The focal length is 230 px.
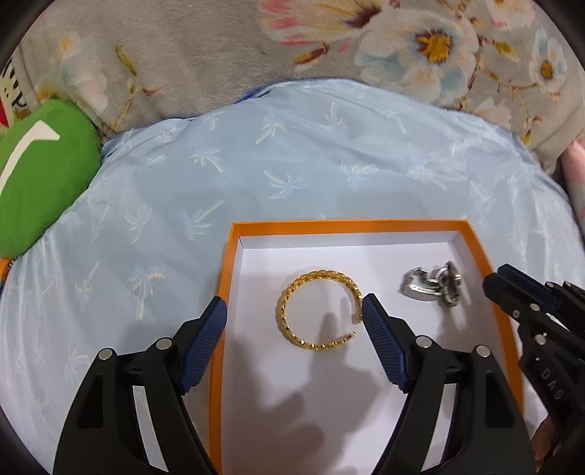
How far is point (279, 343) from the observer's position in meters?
0.14

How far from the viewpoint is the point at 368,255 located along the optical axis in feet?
0.57

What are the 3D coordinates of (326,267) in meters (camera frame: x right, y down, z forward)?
(0.026, 0.023, 0.170)

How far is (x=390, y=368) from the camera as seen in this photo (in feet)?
0.23

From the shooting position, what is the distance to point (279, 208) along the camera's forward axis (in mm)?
211

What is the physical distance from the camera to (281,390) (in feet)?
0.38

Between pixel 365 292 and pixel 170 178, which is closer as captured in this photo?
pixel 365 292

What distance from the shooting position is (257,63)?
0.846ft

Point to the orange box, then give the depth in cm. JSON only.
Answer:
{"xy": [343, 225], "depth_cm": 16.4}

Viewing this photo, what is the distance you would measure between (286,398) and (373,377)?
0.188 feet

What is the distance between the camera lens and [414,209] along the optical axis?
0.675 feet

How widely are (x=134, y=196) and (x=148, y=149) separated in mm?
91

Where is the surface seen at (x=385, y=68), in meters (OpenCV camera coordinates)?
(0.144, -0.262, 0.254)

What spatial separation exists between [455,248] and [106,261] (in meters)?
0.35

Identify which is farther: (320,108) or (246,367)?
(320,108)

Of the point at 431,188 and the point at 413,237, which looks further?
the point at 431,188

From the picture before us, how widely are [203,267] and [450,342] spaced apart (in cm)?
20.5

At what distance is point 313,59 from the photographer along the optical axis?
253 millimetres

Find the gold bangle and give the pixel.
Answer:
(316,308)
